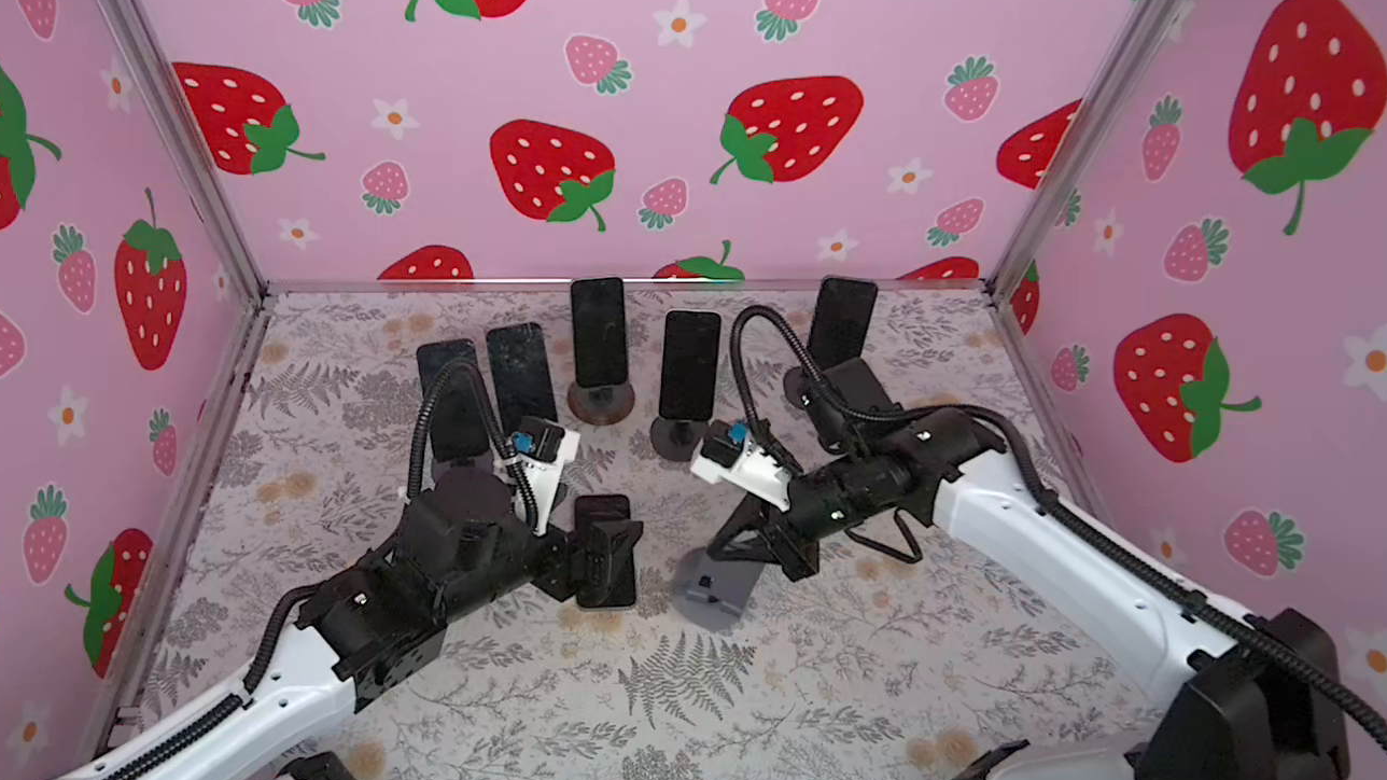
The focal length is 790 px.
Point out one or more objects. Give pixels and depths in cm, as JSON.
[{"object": "tall black phone on wood", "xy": [600, 342], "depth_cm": 100.8}]
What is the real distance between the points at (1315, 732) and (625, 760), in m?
0.561
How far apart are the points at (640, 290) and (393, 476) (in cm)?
47.5
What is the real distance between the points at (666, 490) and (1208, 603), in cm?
60.9
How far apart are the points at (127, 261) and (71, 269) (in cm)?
10.5
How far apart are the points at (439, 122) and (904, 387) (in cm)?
74.2
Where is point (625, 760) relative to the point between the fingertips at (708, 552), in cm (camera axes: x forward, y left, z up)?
4.3, 7.8, -22.4
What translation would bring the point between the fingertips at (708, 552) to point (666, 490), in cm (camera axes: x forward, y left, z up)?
24.1, 1.7, 2.0
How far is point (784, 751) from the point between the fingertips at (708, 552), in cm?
24.2
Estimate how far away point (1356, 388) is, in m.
0.689
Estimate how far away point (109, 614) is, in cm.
91.6
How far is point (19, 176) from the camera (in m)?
0.769
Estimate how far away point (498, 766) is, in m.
0.806
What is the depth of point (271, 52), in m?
0.968
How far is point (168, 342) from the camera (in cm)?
104.4
